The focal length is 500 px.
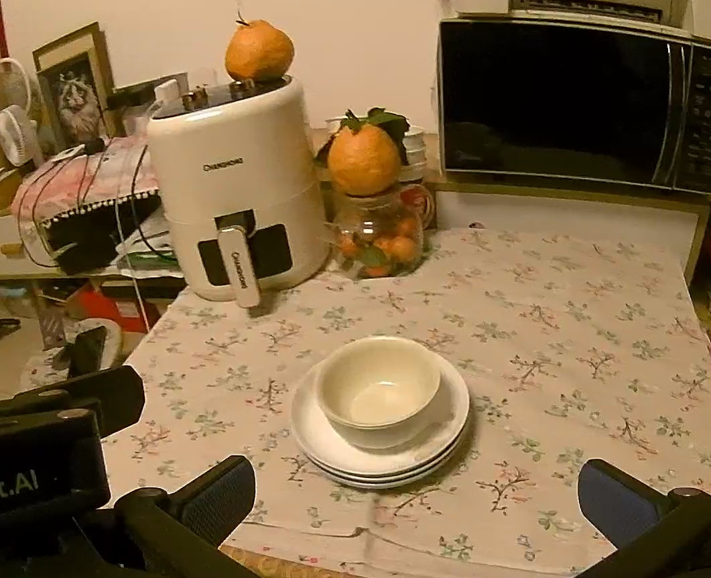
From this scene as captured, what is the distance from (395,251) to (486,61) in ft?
0.989

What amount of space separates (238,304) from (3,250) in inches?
40.53

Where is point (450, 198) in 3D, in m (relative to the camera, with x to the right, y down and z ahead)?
(0.156, -0.153, 0.812)

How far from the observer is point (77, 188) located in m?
1.020

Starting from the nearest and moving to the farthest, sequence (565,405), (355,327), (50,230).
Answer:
(565,405), (355,327), (50,230)

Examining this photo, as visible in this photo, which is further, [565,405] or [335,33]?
[335,33]

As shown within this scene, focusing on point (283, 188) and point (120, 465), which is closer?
point (120, 465)

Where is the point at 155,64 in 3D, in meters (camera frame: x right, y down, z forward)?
(-0.515, -0.569, 1.088)

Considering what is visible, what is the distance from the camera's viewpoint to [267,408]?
0.530 meters

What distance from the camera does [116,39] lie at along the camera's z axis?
1.066 metres

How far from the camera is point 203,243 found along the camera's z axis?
2.165 feet

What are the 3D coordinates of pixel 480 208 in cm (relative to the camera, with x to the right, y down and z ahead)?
(20.5, -13.8, 80.6)

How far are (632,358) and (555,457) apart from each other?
18.6 cm

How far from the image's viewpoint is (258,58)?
0.625 metres

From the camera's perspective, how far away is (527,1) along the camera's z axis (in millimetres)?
624

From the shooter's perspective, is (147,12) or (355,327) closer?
(355,327)

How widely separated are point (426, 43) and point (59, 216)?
922 millimetres

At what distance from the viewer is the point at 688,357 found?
0.501 metres

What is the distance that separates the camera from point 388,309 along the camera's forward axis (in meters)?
0.646

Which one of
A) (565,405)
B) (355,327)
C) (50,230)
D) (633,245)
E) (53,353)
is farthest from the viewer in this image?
(50,230)

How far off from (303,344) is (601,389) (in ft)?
1.171

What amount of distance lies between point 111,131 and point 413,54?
0.798 m

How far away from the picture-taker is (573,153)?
0.660 m
